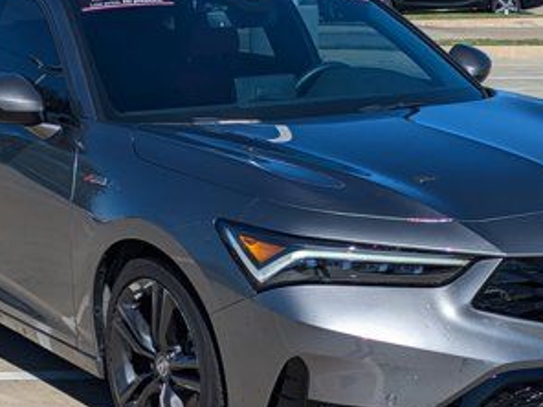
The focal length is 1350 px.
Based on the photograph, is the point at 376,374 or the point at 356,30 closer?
the point at 376,374

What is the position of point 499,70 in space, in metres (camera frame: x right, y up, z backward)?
(3.17, 1.84, -18.90)

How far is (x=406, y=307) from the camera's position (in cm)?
374

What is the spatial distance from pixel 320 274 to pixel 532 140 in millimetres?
1181

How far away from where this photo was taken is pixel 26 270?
5061 millimetres

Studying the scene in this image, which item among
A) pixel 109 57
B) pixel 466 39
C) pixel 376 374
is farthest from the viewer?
pixel 466 39

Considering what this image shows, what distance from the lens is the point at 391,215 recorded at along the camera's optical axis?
3.87 meters

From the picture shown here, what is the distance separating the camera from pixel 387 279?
3.78 meters

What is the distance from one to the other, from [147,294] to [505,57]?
55.2ft

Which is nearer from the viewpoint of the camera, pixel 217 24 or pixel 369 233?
pixel 369 233

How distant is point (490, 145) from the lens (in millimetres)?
4482

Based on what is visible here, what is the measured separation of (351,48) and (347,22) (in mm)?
273

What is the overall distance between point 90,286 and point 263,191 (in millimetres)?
935

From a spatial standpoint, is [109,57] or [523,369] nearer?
[523,369]

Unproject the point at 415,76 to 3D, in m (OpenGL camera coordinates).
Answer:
(0.58, 0.51, -5.51)

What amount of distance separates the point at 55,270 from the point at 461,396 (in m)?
1.75

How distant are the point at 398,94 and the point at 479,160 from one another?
3.39 ft

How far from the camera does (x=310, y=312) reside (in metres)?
3.74

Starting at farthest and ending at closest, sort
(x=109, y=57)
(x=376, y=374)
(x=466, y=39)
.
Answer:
(x=466, y=39)
(x=109, y=57)
(x=376, y=374)

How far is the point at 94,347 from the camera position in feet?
15.5

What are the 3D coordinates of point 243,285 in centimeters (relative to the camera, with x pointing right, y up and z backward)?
(-8, -23, -389)

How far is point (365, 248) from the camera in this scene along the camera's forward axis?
3.81 meters

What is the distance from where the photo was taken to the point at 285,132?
4.59m
